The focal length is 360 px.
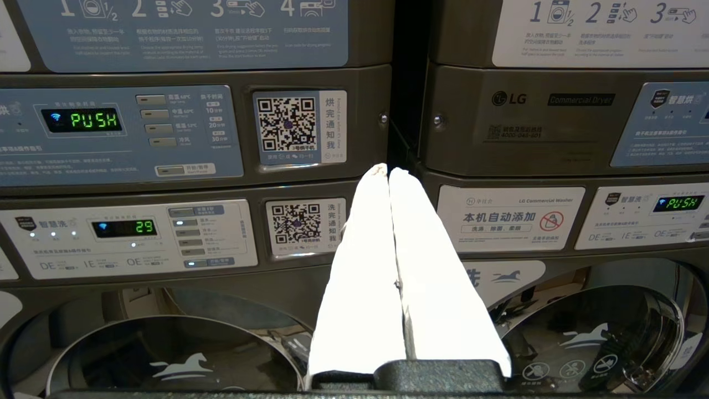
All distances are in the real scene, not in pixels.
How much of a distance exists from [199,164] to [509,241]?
0.418 m

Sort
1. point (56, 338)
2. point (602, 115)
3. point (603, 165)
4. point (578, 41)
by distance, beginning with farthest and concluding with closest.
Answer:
point (56, 338), point (603, 165), point (602, 115), point (578, 41)

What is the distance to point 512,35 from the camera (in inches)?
14.60

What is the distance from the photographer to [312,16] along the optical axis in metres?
0.353

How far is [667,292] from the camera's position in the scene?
62.6 cm

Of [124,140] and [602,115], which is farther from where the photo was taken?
[602,115]

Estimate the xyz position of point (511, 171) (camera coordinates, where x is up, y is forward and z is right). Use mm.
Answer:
(39, 453, 196)

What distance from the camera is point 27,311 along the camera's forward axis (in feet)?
1.710

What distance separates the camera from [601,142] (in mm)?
438

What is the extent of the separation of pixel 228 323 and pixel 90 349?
22.8 centimetres

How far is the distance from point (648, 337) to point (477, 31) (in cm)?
70.2

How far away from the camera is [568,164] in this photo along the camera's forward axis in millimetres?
452

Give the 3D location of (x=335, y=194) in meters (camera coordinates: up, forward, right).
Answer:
(0.010, 0.460, -0.024)

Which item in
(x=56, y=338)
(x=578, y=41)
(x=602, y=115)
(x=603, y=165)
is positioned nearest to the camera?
(x=578, y=41)

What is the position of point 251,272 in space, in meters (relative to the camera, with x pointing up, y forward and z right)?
(-0.096, 0.499, -0.142)

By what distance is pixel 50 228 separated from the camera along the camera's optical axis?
44.4cm

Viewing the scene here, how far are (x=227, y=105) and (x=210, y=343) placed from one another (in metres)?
0.405

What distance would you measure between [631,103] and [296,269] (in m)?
0.462

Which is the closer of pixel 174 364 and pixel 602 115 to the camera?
pixel 602 115

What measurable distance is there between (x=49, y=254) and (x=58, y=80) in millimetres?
242

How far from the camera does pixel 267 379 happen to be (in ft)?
2.093

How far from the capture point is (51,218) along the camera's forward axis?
0.437 metres

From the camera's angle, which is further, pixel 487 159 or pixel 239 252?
pixel 239 252
